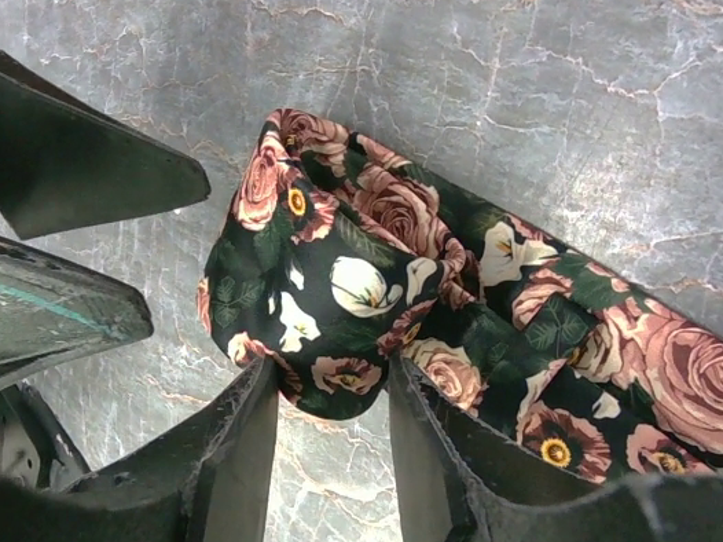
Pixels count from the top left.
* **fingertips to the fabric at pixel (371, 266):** 3.3 cm
